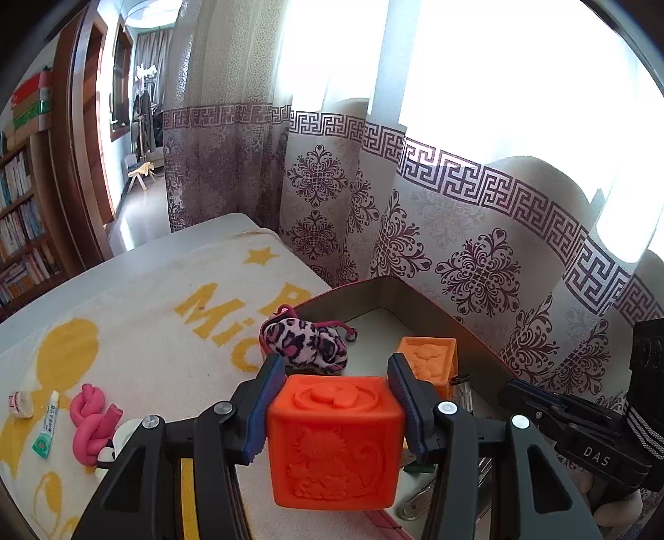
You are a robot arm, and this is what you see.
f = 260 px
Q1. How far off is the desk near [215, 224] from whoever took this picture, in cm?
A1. Approximately 48.9 centimeters.

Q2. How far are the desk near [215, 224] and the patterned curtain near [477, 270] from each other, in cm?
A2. Approximately 49.9 centimeters.

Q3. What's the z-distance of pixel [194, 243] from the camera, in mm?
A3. Approximately 424 millimeters.

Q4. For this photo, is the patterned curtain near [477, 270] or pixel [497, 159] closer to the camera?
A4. Pixel [497, 159].

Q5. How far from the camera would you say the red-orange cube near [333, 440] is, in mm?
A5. Approximately 82 millimeters.

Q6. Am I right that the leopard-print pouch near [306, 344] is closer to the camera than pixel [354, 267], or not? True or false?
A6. True.

